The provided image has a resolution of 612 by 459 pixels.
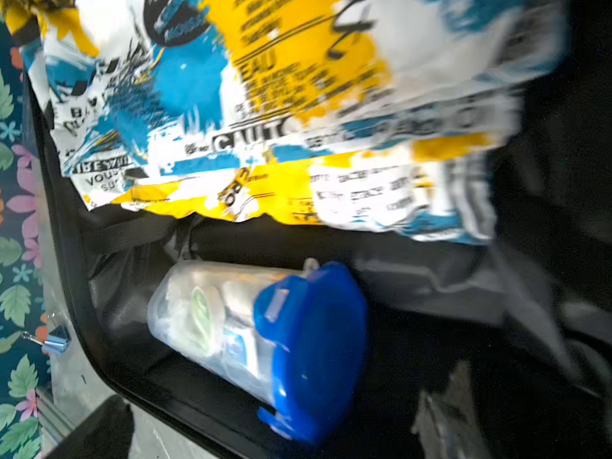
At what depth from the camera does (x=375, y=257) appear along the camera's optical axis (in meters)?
0.200

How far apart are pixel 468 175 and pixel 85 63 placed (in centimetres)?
26.0

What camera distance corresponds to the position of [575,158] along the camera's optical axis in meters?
0.138

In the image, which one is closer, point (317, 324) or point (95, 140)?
point (317, 324)

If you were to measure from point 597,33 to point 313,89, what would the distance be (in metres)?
0.100

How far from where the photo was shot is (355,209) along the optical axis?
0.176 meters

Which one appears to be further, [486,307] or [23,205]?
[23,205]

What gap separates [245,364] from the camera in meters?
0.193

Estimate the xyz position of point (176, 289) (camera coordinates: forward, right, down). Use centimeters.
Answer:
(24.1, -9.7, 4.3)

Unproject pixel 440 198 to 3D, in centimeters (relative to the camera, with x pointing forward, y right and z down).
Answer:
(14.5, 5.6, -1.2)

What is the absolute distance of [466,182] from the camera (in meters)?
0.137

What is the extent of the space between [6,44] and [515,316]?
82.6 cm

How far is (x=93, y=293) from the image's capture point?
264 mm

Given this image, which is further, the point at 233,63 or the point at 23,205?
the point at 23,205

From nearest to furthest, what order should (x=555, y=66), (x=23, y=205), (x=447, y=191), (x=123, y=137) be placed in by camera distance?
1. (x=555, y=66)
2. (x=447, y=191)
3. (x=123, y=137)
4. (x=23, y=205)

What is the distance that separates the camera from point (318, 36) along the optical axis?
14.2 cm

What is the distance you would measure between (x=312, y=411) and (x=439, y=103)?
145mm

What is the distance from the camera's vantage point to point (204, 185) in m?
0.215

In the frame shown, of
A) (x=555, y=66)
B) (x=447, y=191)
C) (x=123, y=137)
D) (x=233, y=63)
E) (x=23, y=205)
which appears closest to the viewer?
(x=555, y=66)

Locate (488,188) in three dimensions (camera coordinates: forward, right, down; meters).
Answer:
(0.140, 0.072, -0.016)

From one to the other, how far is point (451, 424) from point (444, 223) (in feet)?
0.262

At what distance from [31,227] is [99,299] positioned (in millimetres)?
505

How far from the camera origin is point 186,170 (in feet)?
0.678
